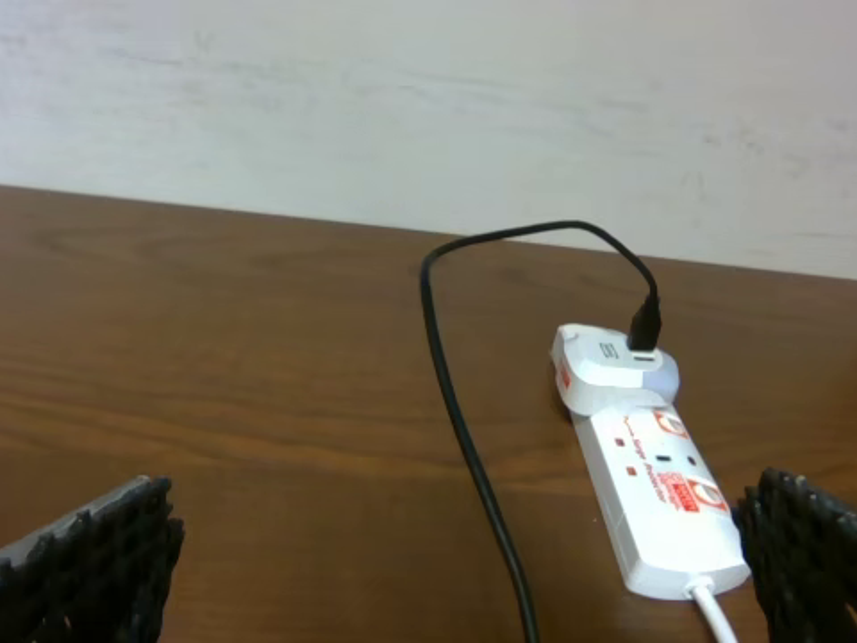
Seen from the wrist camera, if the gripper carried a box over to the black plug, which way would the gripper move, left or right?
Answer:
right
If I widen the canvas only on the side opposite where the black plug lies relative to the gripper, do I extend the left or right edge?
Answer:
left
If someone wants to set a spoon beside the white adapter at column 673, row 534 on the side opposite the gripper, which side, right or left, in the camera's view should they use?
Answer:
right
Sorting the white adapter and the black plug by pixel row counted from the top, largest first, which ends up first in the list: the white adapter or the black plug?
Answer:
the white adapter
Reading the image from its top edge downward, does the black plug come before the white adapter?
Answer:
yes
